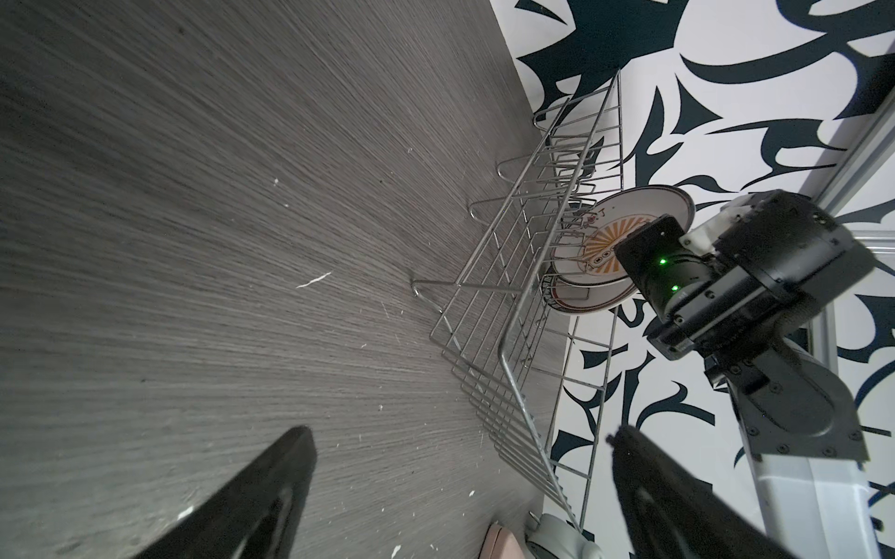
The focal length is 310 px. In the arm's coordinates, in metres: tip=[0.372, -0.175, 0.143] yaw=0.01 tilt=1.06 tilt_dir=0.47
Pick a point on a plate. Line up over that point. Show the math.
Plate: pixel (585, 262)
Going straight down, the gripper lands at: (243, 363)
Gap right in the image ≈ 0.434 m
Gap up in the image ≈ 0.031 m
Image right, in the arm's axes = (cos(yaw), sin(yaw)) = (cos(0.01), sin(0.01)) = (1.000, 0.010)
Image up, in the arm's axes = (-sin(yaw), cos(yaw)) = (-0.010, 1.000)
Move = gap right * image right + gap up * image up = 0.434 * (1.000, 0.010) + 0.031 * (-0.010, 1.000) = (0.434, 0.035) m
New position = tip + move = (0.372, -0.175) + (0.434, 0.035) = (0.806, -0.140) m
Distance to move = sqrt(0.434^2 + 0.035^2) = 0.435 m
Lined up already (within 0.02 m)? 0.435 >= 0.02, so no
